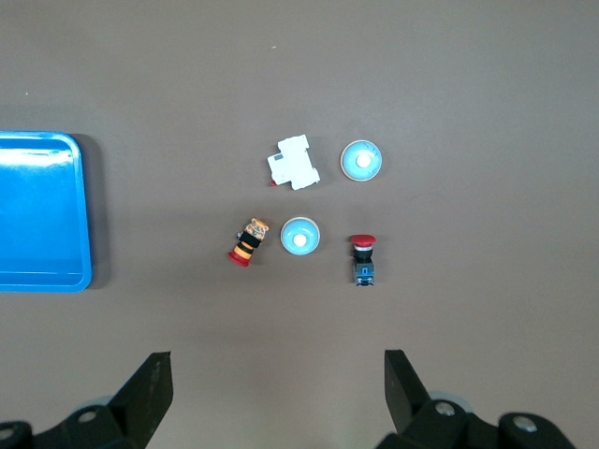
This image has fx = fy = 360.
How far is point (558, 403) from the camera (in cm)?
64.3
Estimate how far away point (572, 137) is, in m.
0.563
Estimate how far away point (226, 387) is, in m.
0.659
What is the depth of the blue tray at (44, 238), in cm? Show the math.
True size: about 26.1 cm
Opposite edges: (45, 132), (45, 291)
Apparent size = 291 - 132 = 159 px
Distance = focal length * true size / apparent size = 360 * 26.1 / 159 = 59.1 cm
